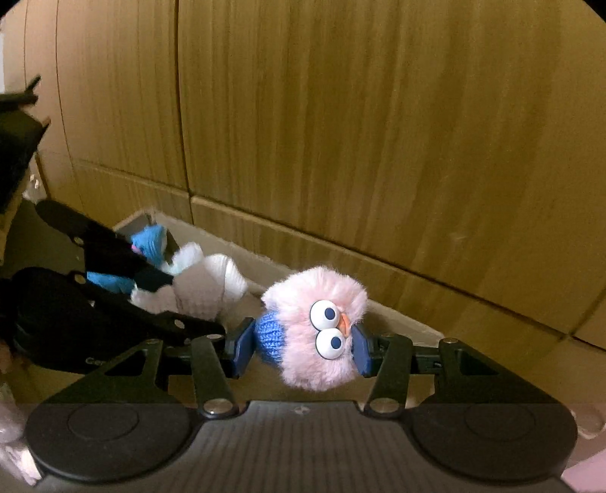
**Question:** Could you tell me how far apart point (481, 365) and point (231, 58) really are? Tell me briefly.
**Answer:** Straight line: 19.2 cm.

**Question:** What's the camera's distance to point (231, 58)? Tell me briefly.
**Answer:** 13.3 cm or so.

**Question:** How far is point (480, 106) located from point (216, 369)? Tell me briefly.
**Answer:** It's about 14.4 cm.

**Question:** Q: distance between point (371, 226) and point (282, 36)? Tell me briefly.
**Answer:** That's roughly 11.8 cm.

